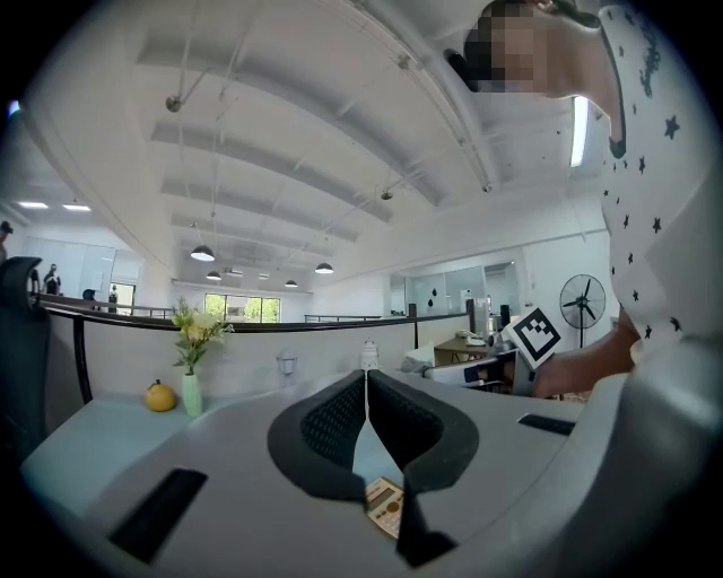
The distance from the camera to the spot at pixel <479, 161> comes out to 209 centimetres.
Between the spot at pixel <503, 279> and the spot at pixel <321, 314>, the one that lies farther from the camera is the spot at pixel <321, 314>.
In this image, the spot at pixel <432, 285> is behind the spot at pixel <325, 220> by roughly 70 centimetres.
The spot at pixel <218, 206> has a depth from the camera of 309 centimetres.
